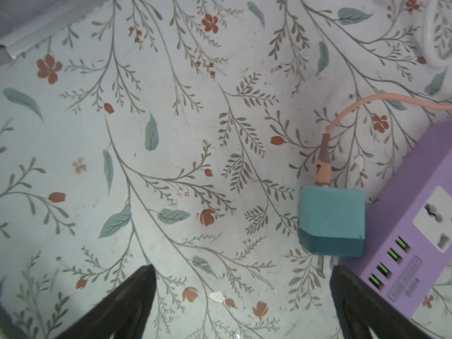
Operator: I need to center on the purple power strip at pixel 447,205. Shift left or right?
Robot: right
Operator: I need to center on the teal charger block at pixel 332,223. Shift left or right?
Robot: right
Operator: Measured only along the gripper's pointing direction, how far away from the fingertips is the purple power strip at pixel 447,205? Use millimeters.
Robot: 43
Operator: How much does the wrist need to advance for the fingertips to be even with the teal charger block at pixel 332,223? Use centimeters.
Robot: 3.7
